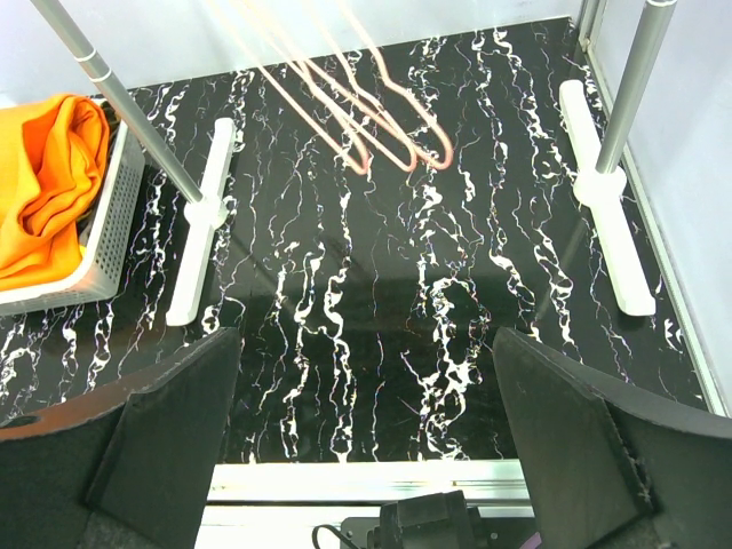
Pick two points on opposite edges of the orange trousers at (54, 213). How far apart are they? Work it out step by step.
Actual size ~ 24.5 cm
Edges: (54, 96), (54, 280)
Size in the image = 280 - 96 = 184 px
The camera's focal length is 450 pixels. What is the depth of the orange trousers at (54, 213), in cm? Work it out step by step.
Distance = focal length * actual size / size in the image = 450 * 24.5 / 184 = 59.9 cm
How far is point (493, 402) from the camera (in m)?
0.486
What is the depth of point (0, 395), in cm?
60.4
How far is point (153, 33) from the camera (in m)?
0.786
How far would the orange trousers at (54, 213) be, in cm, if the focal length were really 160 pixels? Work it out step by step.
Distance = focal length * actual size / size in the image = 160 * 24.5 / 184 = 21.3 cm
